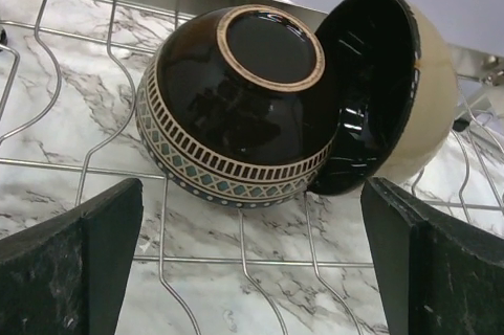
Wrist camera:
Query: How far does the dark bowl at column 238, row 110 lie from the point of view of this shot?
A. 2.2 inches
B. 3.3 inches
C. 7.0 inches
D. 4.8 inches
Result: C
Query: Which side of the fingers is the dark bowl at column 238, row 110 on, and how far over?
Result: Left 0.3 inches.
